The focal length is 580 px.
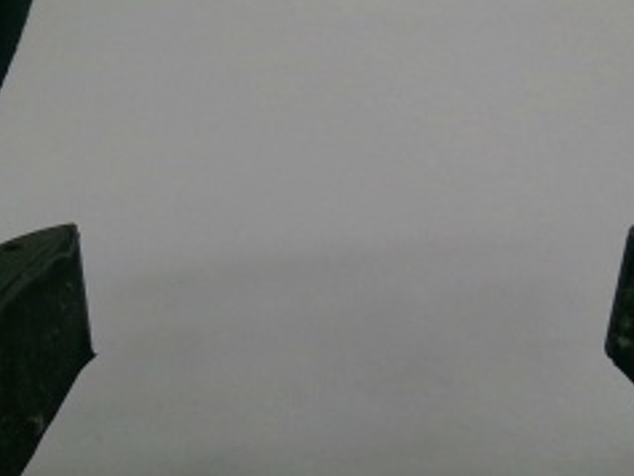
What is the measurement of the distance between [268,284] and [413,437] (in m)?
0.06

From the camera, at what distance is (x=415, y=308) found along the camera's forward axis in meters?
0.16

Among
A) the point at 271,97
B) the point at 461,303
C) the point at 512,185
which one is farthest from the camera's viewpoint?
the point at 271,97

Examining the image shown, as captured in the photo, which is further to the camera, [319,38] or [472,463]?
[319,38]

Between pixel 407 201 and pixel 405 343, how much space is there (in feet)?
0.17

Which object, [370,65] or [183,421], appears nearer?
[183,421]

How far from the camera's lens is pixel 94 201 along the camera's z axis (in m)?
0.19

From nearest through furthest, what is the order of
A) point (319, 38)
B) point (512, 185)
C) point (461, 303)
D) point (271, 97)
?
point (461, 303) < point (512, 185) < point (271, 97) < point (319, 38)

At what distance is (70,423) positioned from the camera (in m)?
0.14

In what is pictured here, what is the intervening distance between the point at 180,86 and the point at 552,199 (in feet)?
0.47

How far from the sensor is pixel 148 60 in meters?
0.24

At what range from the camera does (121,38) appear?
25.5 centimetres

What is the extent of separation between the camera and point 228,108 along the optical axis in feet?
0.72

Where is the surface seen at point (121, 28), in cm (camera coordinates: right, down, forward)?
(-9.0, -9.6, 26.2)

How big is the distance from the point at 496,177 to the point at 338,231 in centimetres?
5.7

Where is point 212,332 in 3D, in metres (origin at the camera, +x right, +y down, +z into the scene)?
(-0.028, 0.026, 0.156)

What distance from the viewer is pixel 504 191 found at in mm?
188

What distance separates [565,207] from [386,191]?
0.06 meters

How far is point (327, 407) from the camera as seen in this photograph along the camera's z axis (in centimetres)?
14.2

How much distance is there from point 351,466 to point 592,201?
0.11 m

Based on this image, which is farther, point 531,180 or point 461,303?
point 531,180

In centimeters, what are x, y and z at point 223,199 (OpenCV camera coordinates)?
(-3.1, -1.3, 18.9)

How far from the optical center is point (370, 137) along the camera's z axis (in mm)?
207
